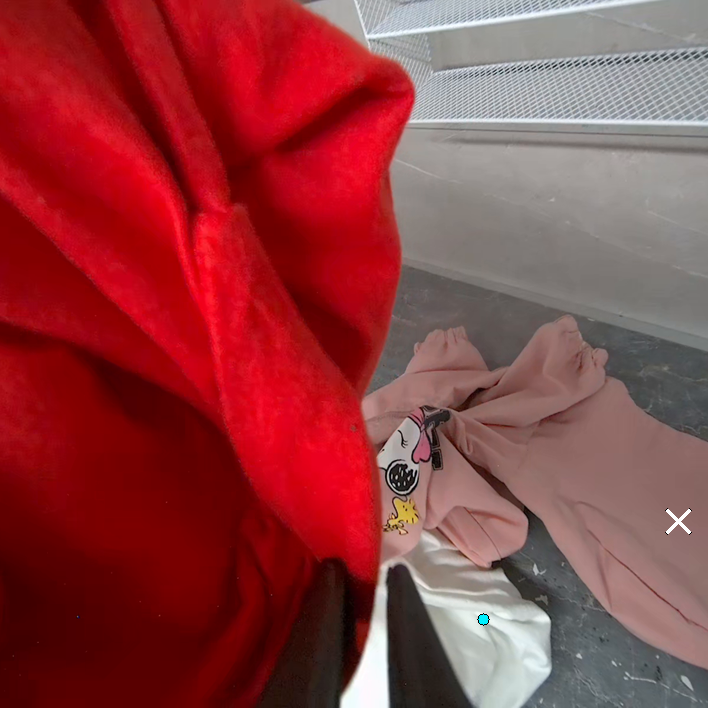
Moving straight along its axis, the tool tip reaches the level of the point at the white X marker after 20.6 centimetres.
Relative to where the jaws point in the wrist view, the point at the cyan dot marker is 25.8 centimetres down.
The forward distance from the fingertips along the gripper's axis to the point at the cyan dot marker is 14.5 centimetres.
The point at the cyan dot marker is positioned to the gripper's right.
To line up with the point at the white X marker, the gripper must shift right.
